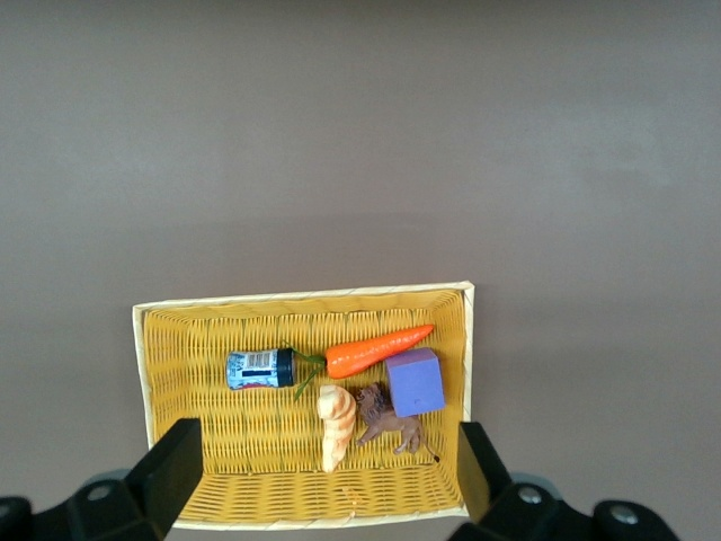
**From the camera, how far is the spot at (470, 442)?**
131 mm

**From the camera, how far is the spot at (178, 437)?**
132 mm

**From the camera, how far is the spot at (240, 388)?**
522 mm

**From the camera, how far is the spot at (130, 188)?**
531 mm

